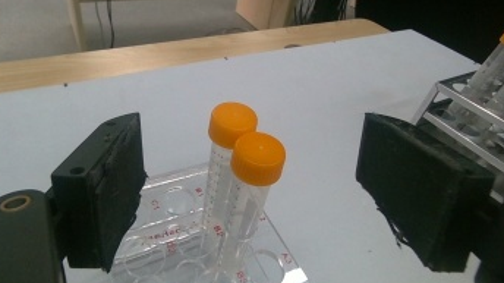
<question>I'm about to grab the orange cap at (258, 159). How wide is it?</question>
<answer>0.020 m</answer>
